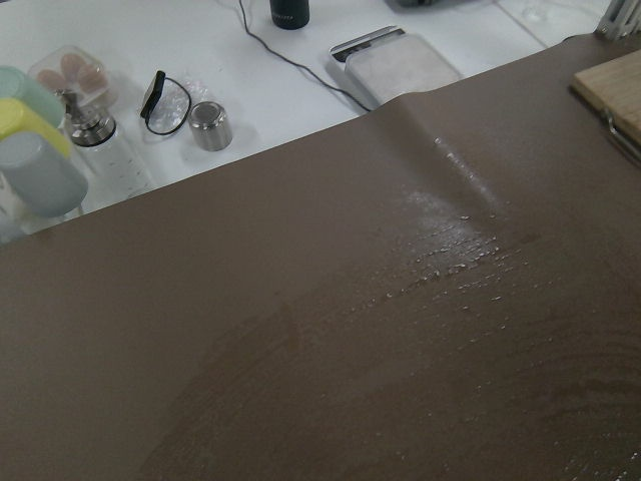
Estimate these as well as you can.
200 mm — is the spot at 365,392 closer than that to the camera? Write 1 for yes and 0 for no. -> 0
I'd like to know which is nearer the camera: the spot at 596,123 or the spot at 67,321. -> spot at 67,321
Work out how far the spot at 409,390 is from the camera's viewpoint. I need it in mm. Roughly is fine. Leave out the unit. -> 420
Range to the spot at 168,407, in mm? Roughly is fine. Leave out the unit. -> 419
How far is the spot at 319,368 from where the picture was taken, in mm? Roughly is fine. Leave out the unit. -> 432
Depth reading at the spot at 609,309, in mm? Roughly is fine. Leave out the unit. -> 450
